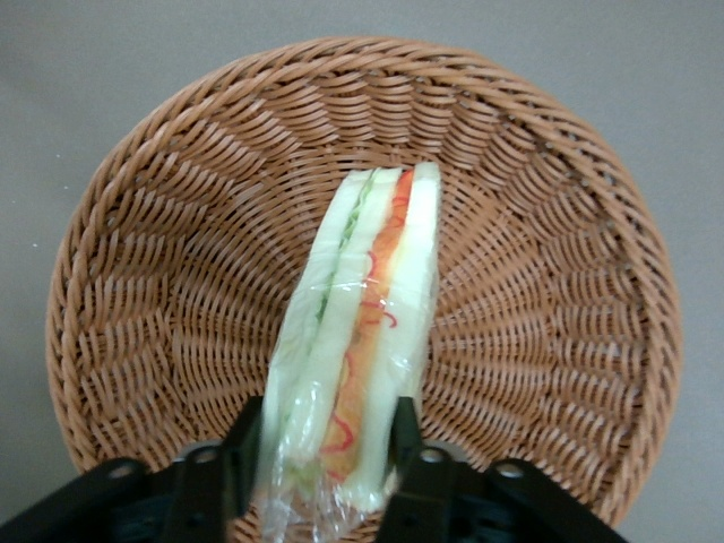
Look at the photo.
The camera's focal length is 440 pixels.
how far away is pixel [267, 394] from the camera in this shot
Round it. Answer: Pixel [267, 394] sits about 15 cm away.
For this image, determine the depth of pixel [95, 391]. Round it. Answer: Close to 22 cm.
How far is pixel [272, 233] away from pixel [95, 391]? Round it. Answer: Just about 12 cm.
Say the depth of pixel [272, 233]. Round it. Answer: 24 cm.
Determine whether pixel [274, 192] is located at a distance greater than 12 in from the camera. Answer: no
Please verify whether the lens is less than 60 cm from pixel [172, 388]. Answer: yes
